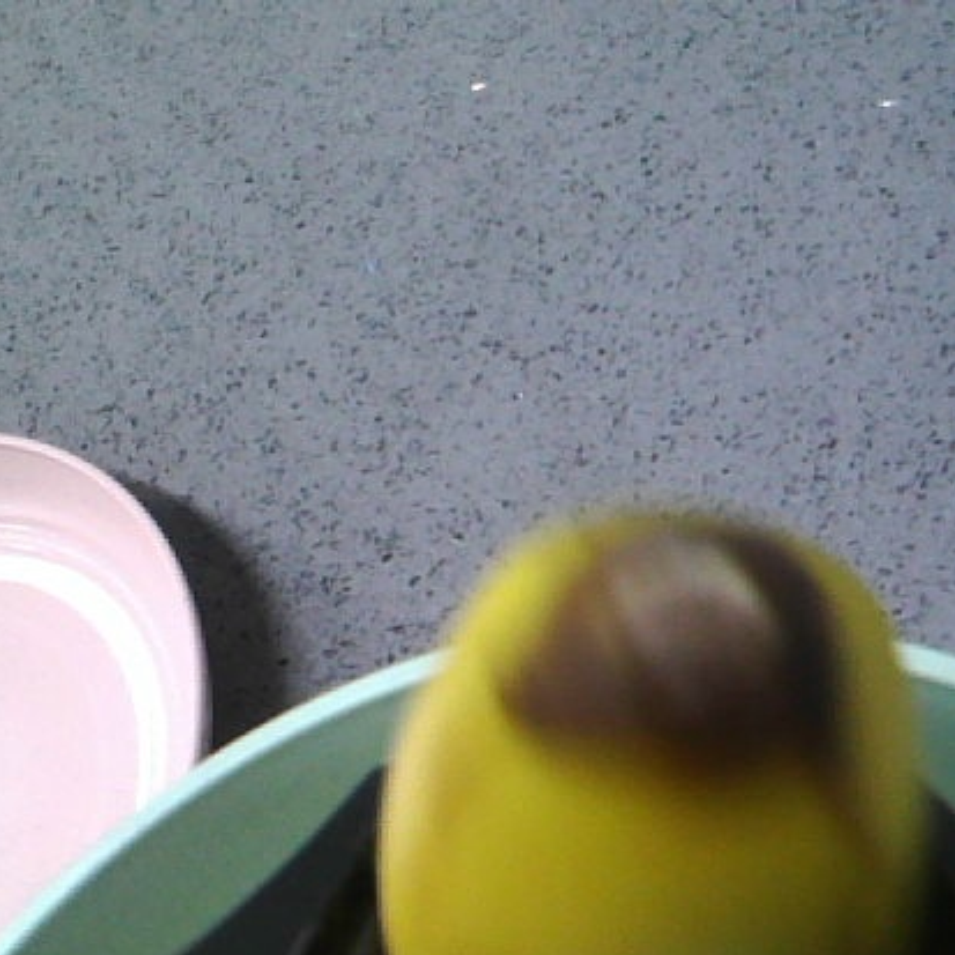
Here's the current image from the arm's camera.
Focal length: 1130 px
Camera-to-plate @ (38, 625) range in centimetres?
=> 27.4 cm
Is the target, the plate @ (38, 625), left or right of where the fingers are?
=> left
